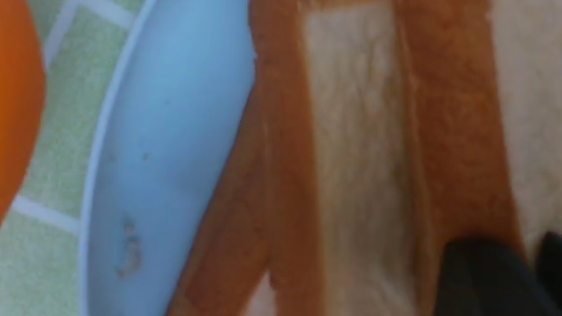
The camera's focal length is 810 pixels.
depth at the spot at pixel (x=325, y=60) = 0.116 metres
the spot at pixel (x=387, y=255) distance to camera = 0.125 metres
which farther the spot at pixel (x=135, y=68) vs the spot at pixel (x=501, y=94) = the spot at pixel (x=135, y=68)
